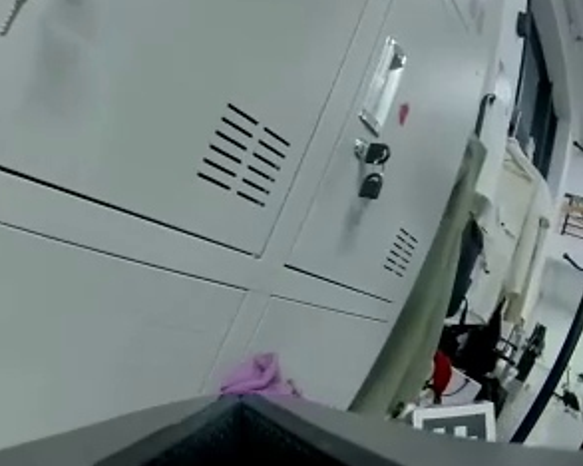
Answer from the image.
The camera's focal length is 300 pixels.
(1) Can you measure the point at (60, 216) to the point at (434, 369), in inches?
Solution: about 57.6in
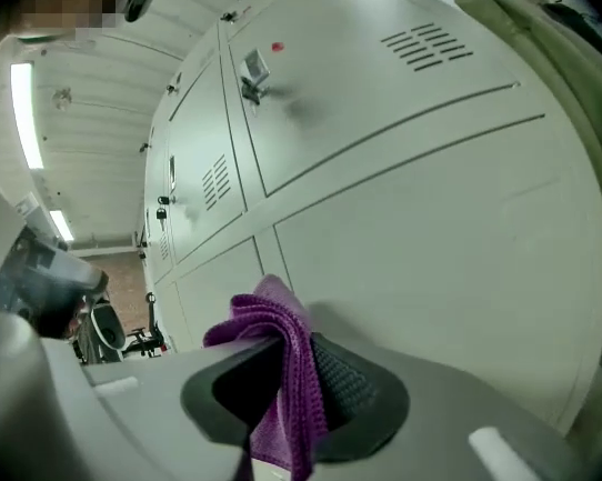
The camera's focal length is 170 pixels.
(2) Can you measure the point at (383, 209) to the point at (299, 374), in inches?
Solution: about 4.8in
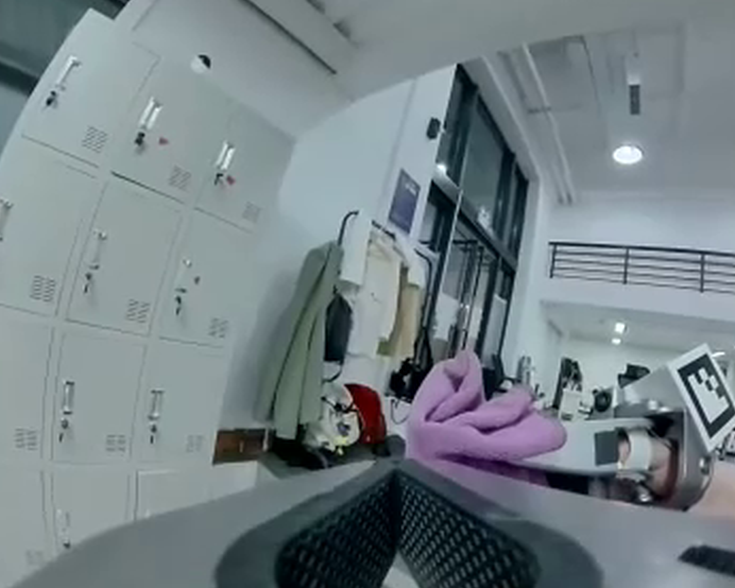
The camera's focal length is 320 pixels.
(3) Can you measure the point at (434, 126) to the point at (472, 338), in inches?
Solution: about 116.0in
